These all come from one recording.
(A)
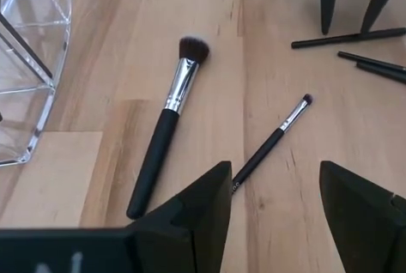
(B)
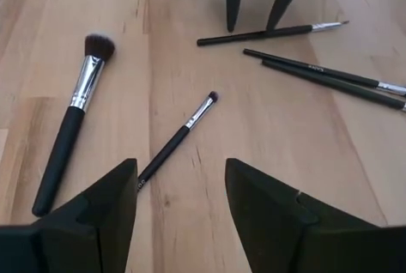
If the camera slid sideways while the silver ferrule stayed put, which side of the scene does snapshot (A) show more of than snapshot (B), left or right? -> left
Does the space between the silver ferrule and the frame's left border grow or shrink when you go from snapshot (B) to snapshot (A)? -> grow
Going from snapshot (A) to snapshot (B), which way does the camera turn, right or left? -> right
